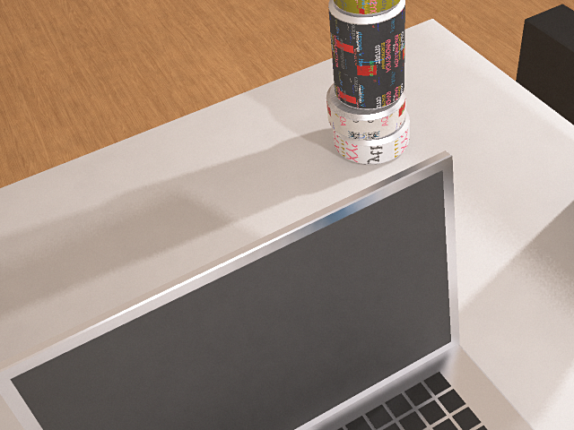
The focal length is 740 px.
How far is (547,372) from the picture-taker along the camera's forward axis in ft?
2.026

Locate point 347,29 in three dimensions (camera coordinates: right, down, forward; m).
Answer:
(0.057, -0.177, 0.701)

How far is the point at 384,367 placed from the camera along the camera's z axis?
59.8 centimetres

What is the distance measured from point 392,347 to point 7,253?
0.429m

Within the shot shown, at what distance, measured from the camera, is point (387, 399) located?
0.602 m

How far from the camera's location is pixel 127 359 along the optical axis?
1.524 feet

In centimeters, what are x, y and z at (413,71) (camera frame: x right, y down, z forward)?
(15.9, -18.0, 92.2)

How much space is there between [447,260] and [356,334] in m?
0.090

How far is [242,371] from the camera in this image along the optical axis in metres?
0.520

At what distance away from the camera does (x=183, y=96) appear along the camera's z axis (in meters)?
2.464

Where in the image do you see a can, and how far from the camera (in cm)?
[368,56], 71.6 cm

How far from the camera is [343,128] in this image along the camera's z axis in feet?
2.574

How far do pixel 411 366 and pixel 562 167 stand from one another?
12.00 inches

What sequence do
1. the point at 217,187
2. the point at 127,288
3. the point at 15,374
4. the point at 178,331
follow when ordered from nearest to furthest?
the point at 15,374
the point at 178,331
the point at 127,288
the point at 217,187

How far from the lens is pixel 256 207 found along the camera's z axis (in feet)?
2.582

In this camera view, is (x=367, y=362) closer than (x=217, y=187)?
Yes

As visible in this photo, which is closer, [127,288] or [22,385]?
[22,385]

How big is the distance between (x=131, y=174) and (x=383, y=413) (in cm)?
41.4
